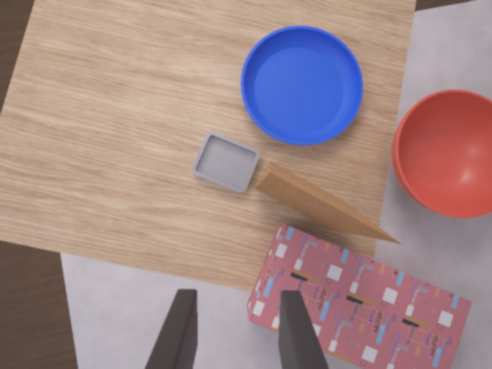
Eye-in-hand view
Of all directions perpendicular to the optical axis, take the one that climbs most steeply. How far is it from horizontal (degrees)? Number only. 5
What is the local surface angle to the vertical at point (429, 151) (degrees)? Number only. 90
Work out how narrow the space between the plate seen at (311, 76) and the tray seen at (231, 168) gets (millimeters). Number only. 22
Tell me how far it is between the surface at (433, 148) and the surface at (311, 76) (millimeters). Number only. 185
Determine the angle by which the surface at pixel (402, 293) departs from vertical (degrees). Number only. 90
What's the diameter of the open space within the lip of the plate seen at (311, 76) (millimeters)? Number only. 147
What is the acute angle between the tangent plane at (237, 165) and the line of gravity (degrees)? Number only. 90
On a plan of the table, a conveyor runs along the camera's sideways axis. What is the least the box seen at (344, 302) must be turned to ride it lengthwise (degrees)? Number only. 22
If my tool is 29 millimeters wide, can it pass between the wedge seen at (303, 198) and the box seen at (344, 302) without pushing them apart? nope
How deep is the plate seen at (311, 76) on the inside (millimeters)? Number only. 19
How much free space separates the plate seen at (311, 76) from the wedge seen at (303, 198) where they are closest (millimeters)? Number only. 27
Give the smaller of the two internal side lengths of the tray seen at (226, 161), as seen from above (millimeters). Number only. 49
